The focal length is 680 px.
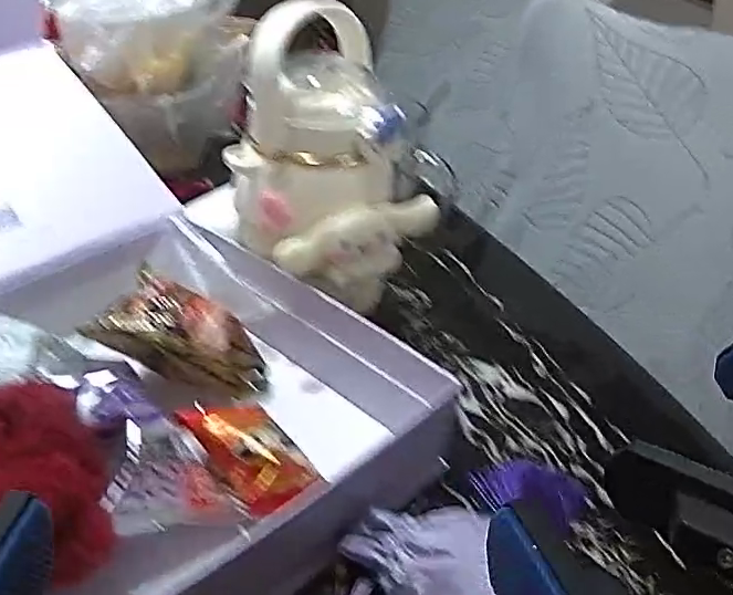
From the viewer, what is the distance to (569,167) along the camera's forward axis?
0.61m

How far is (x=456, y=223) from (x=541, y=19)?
0.22m

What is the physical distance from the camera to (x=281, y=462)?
28.3cm

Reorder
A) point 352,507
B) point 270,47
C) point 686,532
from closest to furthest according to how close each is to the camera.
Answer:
point 686,532, point 352,507, point 270,47

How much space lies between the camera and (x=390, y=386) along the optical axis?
351 mm

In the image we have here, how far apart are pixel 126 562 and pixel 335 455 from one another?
121 millimetres

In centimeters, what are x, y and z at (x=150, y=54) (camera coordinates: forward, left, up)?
(51.8, 17.3, 20.4)

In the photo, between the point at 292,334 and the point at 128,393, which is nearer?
the point at 128,393

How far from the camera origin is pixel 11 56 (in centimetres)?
45.1

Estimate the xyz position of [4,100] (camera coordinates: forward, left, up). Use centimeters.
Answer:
(42.2, 25.4, 14.5)

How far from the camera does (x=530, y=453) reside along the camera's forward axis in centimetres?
36.3

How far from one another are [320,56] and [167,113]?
228 mm

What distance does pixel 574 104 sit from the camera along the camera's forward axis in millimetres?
599

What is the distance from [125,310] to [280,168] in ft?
0.37

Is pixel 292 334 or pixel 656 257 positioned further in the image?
pixel 656 257

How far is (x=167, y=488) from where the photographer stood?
0.897 ft

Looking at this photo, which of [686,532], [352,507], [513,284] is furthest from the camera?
[513,284]

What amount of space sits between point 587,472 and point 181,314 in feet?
0.77

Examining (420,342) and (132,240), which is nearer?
(132,240)

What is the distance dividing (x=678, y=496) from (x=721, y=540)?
0.053 ft

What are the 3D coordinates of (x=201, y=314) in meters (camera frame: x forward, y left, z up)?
(0.337, 0.083, -0.009)

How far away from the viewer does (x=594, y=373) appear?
42.9 centimetres

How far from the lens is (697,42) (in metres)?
0.55
